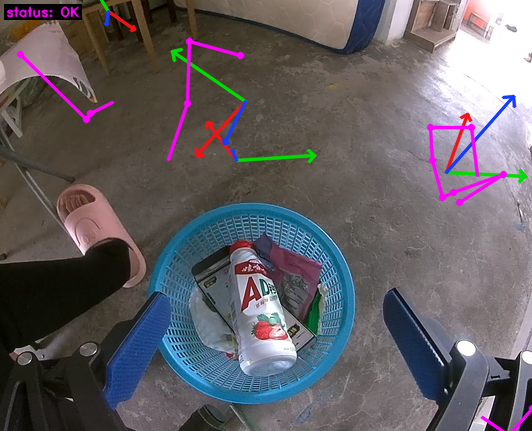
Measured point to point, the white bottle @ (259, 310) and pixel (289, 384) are 95mm apart.
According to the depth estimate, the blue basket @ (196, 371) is 272mm from the camera.
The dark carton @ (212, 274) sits 406mm from the camera.
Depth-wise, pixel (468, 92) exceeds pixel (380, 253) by 332mm.
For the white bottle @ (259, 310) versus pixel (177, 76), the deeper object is pixel (177, 76).
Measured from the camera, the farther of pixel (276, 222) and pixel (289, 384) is pixel (276, 222).
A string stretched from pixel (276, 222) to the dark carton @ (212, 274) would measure 136mm.
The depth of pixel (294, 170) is 658mm.
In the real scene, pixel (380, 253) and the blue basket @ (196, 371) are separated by 443mm, point to point.
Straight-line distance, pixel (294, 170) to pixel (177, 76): 662mm.
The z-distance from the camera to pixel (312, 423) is 382mm.
